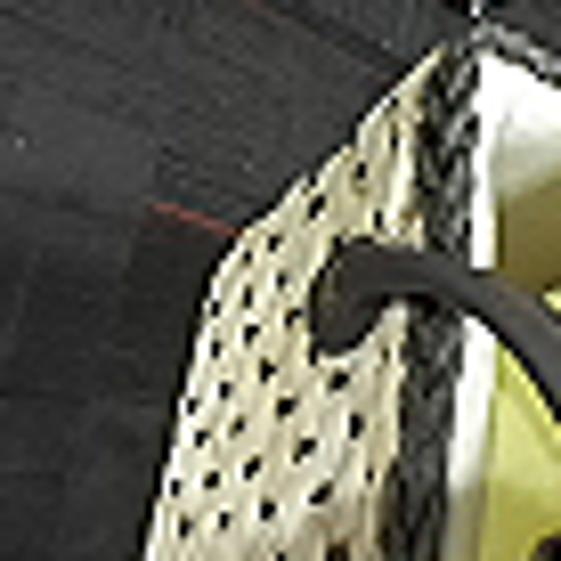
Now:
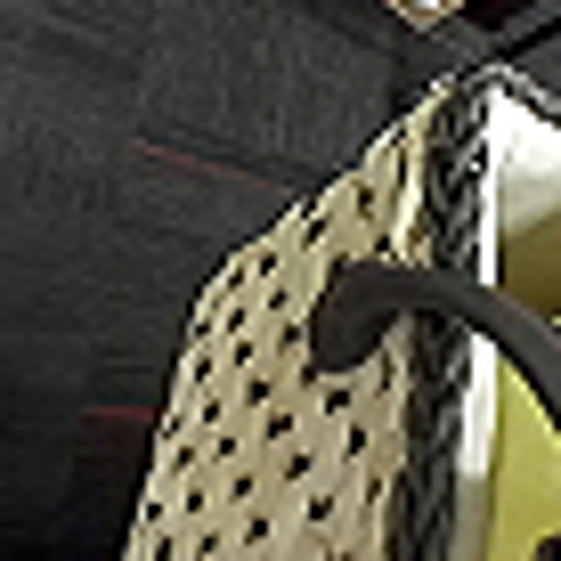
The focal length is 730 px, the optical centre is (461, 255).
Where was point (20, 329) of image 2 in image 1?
[94, 126]
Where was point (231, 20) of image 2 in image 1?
out of view
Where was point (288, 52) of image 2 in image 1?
out of view
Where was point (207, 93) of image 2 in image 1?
out of view
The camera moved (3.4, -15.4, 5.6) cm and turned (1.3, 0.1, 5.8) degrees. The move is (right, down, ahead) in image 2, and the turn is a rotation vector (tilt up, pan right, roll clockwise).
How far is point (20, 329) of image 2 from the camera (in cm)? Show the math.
In image 1: (94, 126)
Lens distortion: small
With the camera's turn undone = (94, 126) rotated by (-1.3, -0.1, -5.8) degrees = (83, 181)
Disparity in y = 181 - 329 = -148 px
Pixels from centre = 181 - 255 = -74 px
Depth = (focal length * move down - pixels from centre * move ahead) / disparity = (730 * (-15.4) - (-74) * 5.6) / (-148) = (-11242 - (-414.4)) / (-148) = -10827.6 / (-148) = 73.2 cm
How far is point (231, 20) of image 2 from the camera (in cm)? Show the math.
In image 1: out of view, so can't triangulate
Depth by eye ≈ 99.6 cm
